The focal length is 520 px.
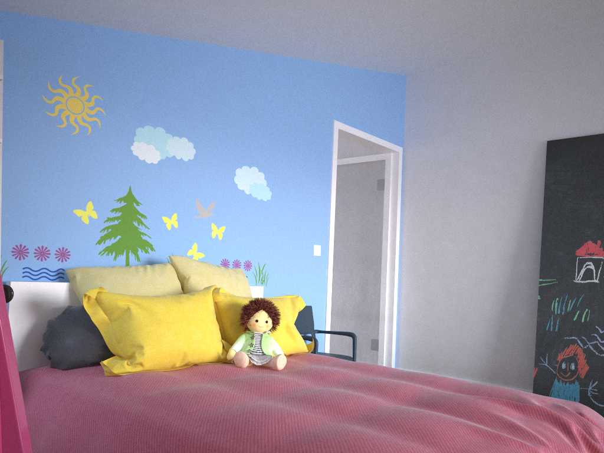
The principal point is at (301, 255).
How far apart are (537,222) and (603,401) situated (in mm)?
1380

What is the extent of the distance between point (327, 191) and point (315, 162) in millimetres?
252

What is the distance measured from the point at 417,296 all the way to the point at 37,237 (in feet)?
10.7

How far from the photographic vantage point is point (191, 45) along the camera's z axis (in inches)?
122

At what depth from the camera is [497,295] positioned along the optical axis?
167 inches

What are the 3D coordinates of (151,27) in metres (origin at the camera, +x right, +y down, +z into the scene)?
(-0.80, -1.22, 2.79)

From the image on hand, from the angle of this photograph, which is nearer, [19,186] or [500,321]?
[19,186]

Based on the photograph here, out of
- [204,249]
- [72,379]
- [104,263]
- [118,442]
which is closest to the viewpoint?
[118,442]

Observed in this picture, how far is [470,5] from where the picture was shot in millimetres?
3010

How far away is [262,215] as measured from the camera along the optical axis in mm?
3554

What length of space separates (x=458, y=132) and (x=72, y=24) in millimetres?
3189

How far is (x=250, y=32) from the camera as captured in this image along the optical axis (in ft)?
10.0

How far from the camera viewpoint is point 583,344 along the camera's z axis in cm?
365

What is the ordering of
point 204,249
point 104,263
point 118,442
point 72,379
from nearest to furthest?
point 118,442 < point 72,379 < point 104,263 < point 204,249

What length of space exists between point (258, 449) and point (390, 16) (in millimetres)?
2627

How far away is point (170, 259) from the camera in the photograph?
279 centimetres

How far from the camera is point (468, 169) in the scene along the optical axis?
4482 mm

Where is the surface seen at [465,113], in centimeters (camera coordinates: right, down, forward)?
(142, -123, 453)

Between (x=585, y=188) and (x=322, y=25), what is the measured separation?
2.25 m

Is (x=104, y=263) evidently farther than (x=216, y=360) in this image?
Yes

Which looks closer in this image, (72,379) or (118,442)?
(118,442)

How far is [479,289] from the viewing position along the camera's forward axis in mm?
4356

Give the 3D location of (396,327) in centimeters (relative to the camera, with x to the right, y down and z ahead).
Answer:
(88, 67, 485)
